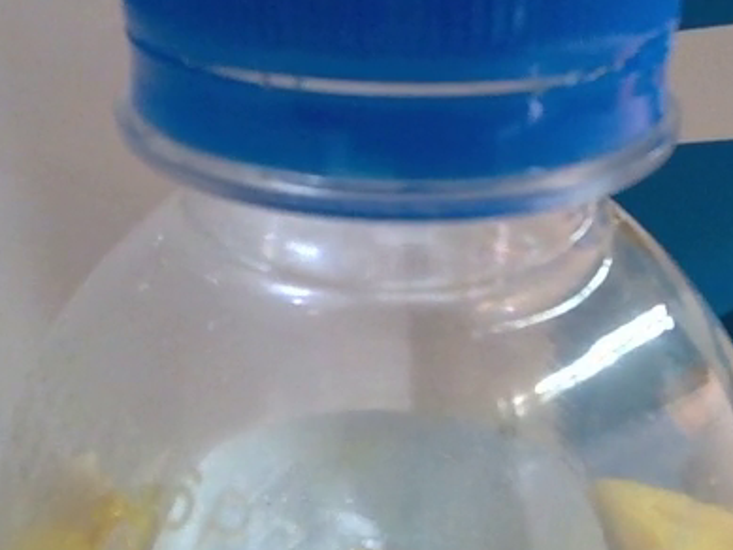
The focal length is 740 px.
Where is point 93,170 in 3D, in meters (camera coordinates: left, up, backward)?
(0.102, 0.039, -0.276)

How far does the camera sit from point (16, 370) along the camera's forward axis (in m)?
0.238

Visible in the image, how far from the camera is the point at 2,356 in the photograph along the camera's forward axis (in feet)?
0.764

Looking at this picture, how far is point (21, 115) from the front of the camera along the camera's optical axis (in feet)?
0.793

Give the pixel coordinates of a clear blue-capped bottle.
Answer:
(389,360)

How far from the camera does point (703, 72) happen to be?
2.261 feet

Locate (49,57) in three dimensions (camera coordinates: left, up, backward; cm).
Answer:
(11.1, 7.6, -25.6)

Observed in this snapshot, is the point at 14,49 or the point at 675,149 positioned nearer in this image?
the point at 14,49

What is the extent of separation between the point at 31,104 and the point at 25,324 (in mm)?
74

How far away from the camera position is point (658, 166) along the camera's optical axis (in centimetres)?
64.5

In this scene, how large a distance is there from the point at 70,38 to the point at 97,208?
6.2 cm

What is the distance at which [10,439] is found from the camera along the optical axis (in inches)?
8.96

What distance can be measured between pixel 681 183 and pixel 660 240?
5.6 centimetres

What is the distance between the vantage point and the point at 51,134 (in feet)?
0.839

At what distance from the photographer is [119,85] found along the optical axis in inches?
11.50

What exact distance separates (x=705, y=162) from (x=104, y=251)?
58.6 centimetres
